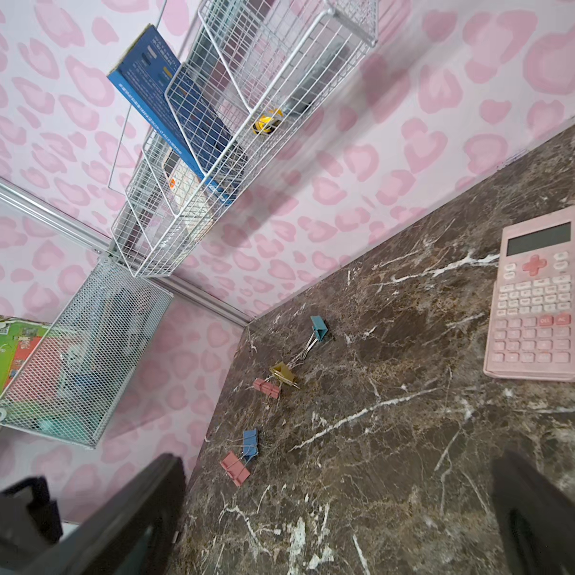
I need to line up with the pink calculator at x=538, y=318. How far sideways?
Right 184 mm
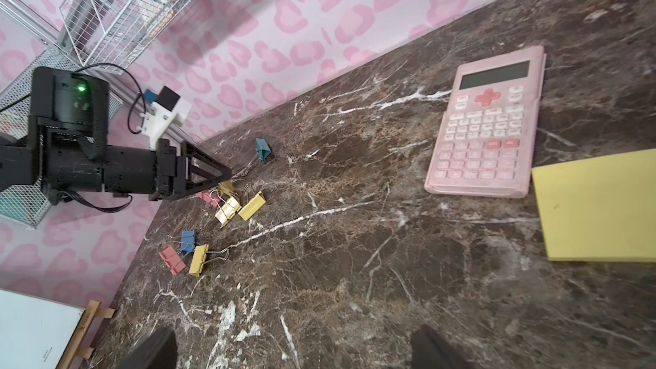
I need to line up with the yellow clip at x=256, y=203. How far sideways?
Left 60 mm
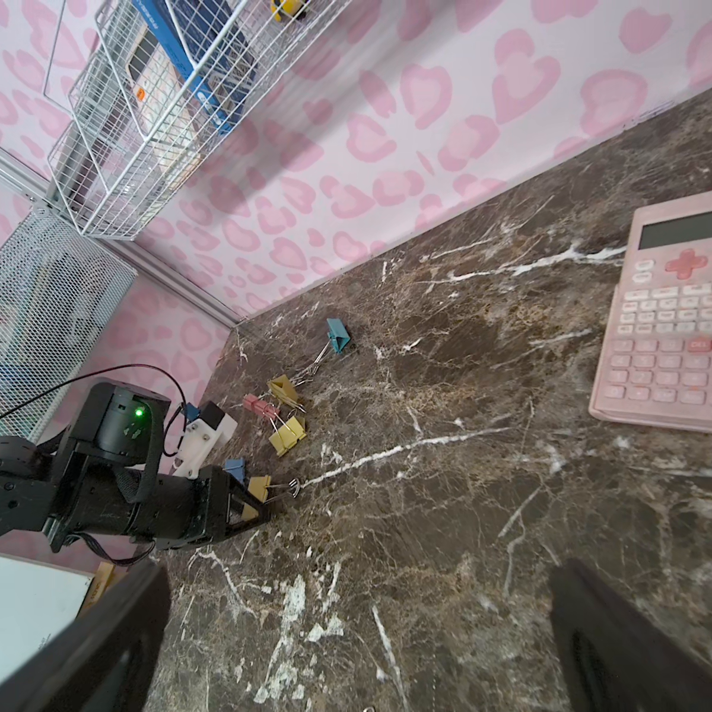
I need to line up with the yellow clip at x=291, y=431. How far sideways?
Left 81 mm
